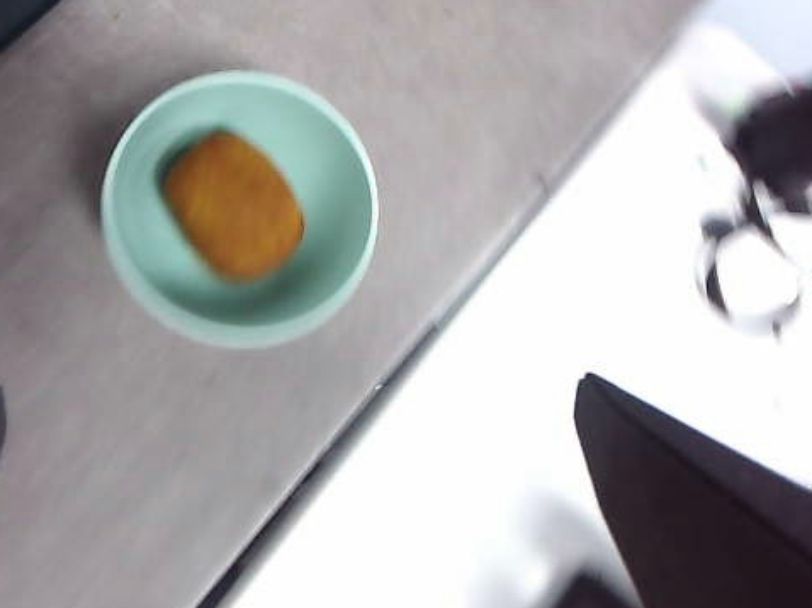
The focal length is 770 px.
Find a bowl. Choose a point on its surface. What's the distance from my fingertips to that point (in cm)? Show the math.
Where the fingertips would meet: pixel (299, 398), depth ≈ 12.3 cm
Bowl: pixel (298, 128), depth ≈ 36.4 cm
Forward = object depth - fingertip depth = 36.4 - 12.3 = 24.1 cm
Right of the fingertips ≈ 0.1 cm
Down from the fingertips ≈ -7.0 cm
Total distance = √(forward² + right² + down²) = √(24.1² + 0.1² + (-7.0)²) = 25.1 cm
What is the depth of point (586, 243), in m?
0.423
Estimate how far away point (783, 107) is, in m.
0.413
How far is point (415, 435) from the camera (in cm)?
38.8
